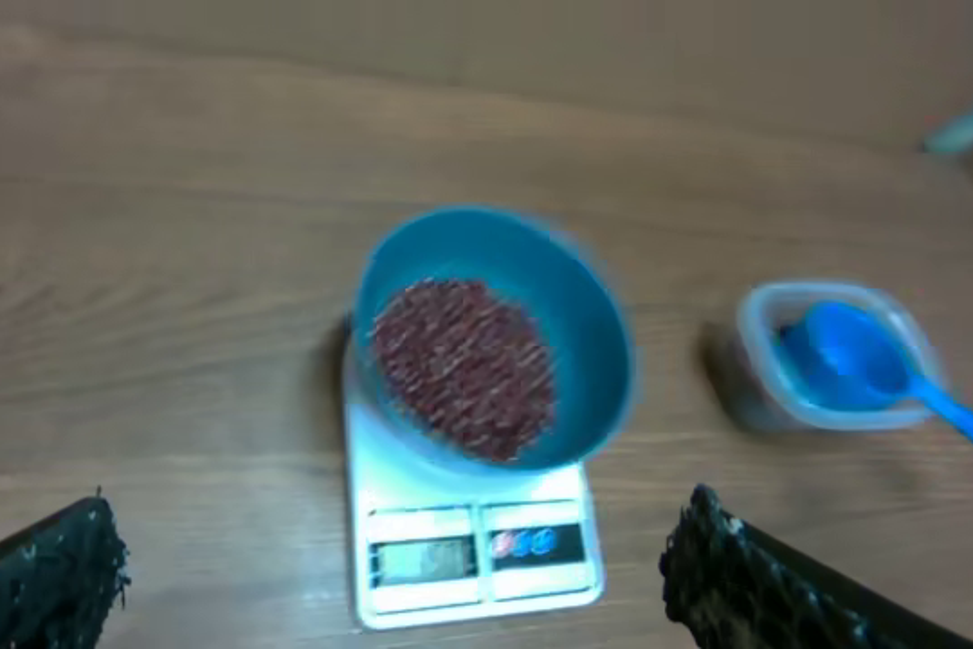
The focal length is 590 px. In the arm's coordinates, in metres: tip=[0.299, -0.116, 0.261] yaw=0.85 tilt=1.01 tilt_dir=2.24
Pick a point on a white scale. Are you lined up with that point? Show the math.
White scale: pixel (474, 543)
Going straight down, the gripper lands at: (271, 624)
Gap right in the picture ≈ 0.113 m
Gap up in the picture ≈ 0.044 m
Picture right, in the arm's axes = (cos(yaw), sin(yaw)) = (cos(0.85), sin(0.85)) = (0.660, 0.751)
Picture up, in the arm's axes = (-sin(yaw), cos(yaw)) = (-0.751, 0.660)
Move = gap right × picture right + gap up × picture up = 0.113 × (0.660, 0.751) + 0.044 × (-0.751, 0.660) = (0.042, 0.114) m
New position = tip + move = (0.299, -0.116) + (0.042, 0.114) = (0.341, -0.002) m
Distance to move = √(0.042² + 0.114²) = 0.121 m
Lined up (within 0.02 m)? 0.121 ≥ 0.02, so no
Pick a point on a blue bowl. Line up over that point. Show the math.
Blue bowl: pixel (483, 244)
Going straight down, the gripper lands at: (271, 624)
Gap right in the picture ≈ 0.106 m
Gap up in the picture ≈ 0.225 m
Picture right, in the arm's axes = (cos(yaw), sin(yaw)) = (cos(0.85), sin(0.85)) = (0.660, 0.751)
Picture up, in the arm's axes = (-sin(yaw), cos(yaw)) = (-0.751, 0.660)
Move = gap right × picture right + gap up × picture up = 0.106 × (0.660, 0.751) + 0.225 × (-0.751, 0.660) = (-0.099, 0.228) m
New position = tip + move = (0.299, -0.116) + (-0.099, 0.228) = (0.200, 0.112) m
Distance to move = √((-0.099)² + 0.228²) = 0.249 m
Lined up already (within 0.02 m)? 0.249 ≥ 0.02, so no
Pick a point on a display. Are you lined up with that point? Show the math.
Display: pixel (415, 561)
Going straight down, the gripper lands at: (271, 624)
Gap right in the picture ≈ 0.076 m
Gap up in the picture ≈ 0.033 m
Picture right, in the arm's axes = (cos(yaw), sin(yaw)) = (cos(0.85), sin(0.85)) = (0.660, 0.751)
Picture up, in the arm's axes = (-sin(yaw), cos(yaw)) = (-0.751, 0.660)
Move = gap right × picture right + gap up × picture up = 0.076 × (0.660, 0.751) + 0.033 × (-0.751, 0.660) = (0.025, 0.079) m
New position = tip + move = (0.299, -0.116) + (0.025, 0.079) = (0.324, -0.037) m
Distance to move = √(0.025² + 0.079²) = 0.083 m
Lined up (within 0.02 m)? 0.083 ≥ 0.02, so no
